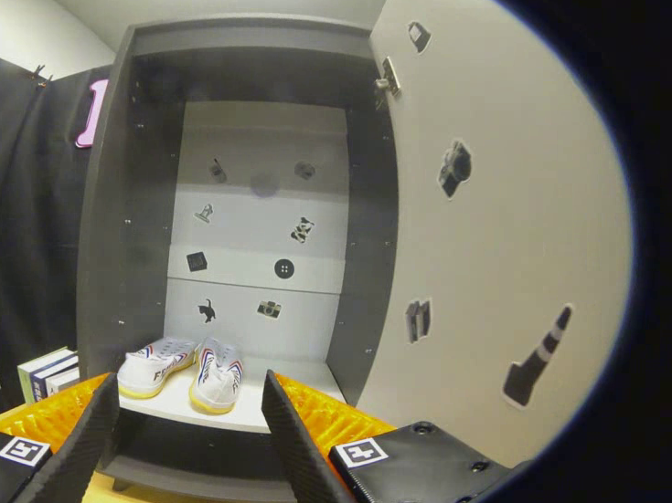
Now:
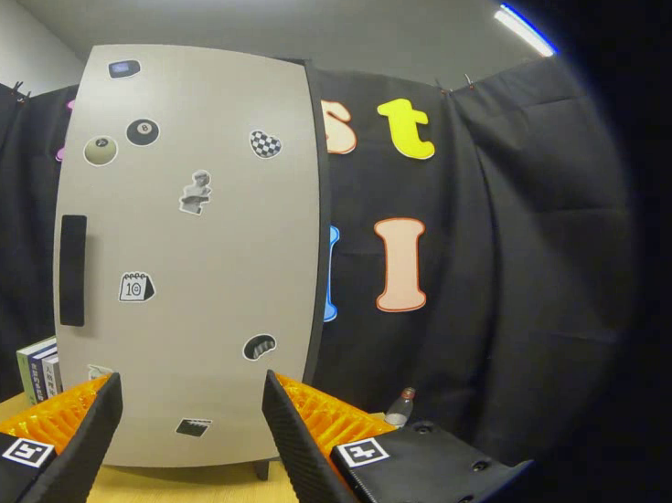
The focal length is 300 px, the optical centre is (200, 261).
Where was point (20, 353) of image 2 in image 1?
[22, 369]
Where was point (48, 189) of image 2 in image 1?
[65, 177]
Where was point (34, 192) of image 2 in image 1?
[50, 180]
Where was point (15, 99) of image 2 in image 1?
[35, 83]
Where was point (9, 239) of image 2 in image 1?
[22, 232]
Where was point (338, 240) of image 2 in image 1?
hidden
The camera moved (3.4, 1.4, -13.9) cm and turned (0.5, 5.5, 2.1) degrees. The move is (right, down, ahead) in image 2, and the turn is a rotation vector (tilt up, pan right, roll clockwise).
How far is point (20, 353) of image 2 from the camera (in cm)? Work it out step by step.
In image 1: (22, 369)
Lens distortion: too large to triangulate
Depth by eye ≈ 57.2 cm
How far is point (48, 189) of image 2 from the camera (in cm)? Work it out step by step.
In image 1: (65, 177)
Lens distortion: too large to triangulate
Depth by eye ≈ 92.0 cm
